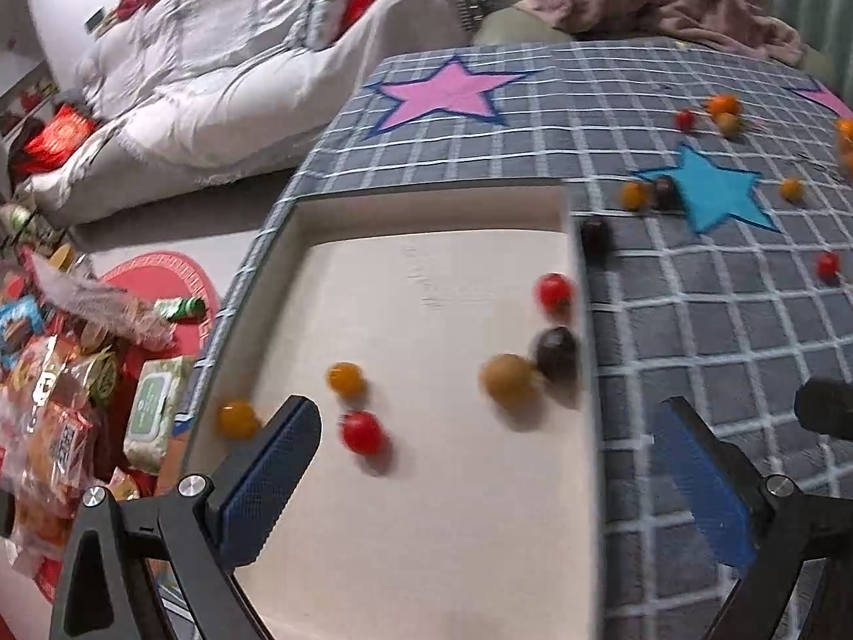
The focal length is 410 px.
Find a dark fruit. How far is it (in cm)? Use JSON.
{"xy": [554, 348], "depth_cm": 19.7}
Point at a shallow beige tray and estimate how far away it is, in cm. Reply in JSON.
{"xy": [444, 562], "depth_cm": 15.3}
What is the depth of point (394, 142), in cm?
39.1
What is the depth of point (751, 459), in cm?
16.5
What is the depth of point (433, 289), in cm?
25.7
